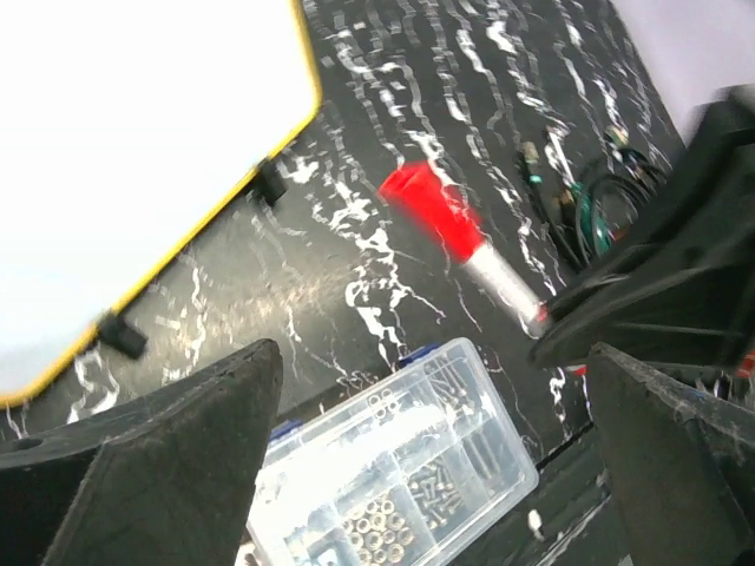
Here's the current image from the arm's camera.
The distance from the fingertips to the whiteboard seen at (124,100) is 23.8 cm.
